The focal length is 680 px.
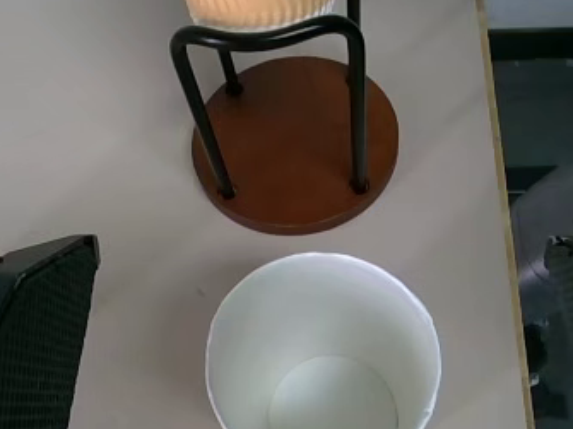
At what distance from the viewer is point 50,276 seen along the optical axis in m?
0.083

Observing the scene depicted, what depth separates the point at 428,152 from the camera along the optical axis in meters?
0.344

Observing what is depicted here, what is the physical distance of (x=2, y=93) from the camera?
392 mm

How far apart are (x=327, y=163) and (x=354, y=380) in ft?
0.351

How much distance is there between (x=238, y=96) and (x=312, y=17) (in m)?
0.135

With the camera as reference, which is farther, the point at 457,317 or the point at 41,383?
the point at 457,317

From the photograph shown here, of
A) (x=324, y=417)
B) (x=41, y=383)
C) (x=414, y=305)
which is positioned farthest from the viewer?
(x=324, y=417)

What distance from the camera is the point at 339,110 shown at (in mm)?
353

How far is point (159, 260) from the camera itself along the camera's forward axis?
0.328 metres

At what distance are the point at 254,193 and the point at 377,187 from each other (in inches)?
2.35

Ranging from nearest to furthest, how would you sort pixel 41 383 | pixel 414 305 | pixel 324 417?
1. pixel 41 383
2. pixel 414 305
3. pixel 324 417

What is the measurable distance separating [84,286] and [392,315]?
0.157 m

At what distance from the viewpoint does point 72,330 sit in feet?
0.300

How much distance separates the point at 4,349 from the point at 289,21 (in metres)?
0.189

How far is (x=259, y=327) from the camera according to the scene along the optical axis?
0.249 metres

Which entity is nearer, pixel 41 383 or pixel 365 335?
pixel 41 383

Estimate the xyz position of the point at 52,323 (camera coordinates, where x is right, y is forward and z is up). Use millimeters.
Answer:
(-29, 83, -14)

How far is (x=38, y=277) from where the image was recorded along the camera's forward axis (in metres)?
0.079

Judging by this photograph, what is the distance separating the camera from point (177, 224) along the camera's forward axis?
33.7 centimetres

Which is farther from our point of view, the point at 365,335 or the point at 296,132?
the point at 296,132

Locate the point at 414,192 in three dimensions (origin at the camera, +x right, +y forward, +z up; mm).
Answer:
(62, 334, 11)

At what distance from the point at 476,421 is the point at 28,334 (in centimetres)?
24.5

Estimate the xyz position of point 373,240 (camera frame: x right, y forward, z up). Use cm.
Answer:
(4.1, 32.4, -1.2)
